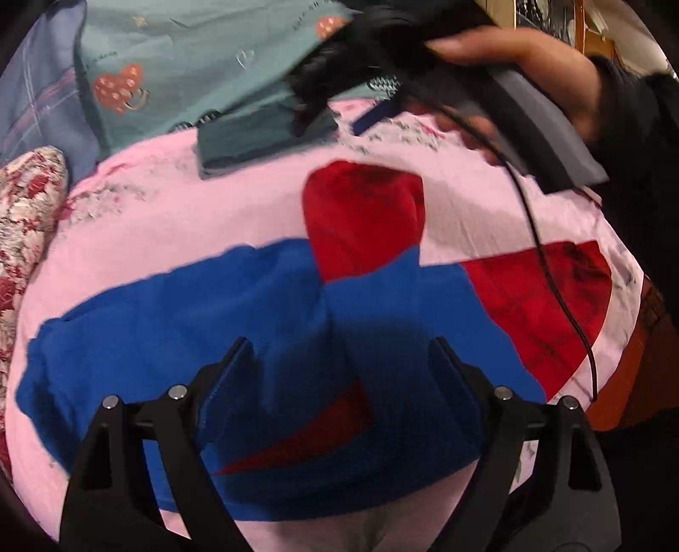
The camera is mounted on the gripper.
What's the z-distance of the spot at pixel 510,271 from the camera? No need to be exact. 21 cm
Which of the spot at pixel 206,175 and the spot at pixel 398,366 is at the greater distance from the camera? the spot at pixel 206,175
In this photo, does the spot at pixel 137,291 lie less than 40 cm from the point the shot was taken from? yes
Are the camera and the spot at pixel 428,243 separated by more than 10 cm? yes
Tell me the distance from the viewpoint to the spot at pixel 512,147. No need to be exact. 10 cm
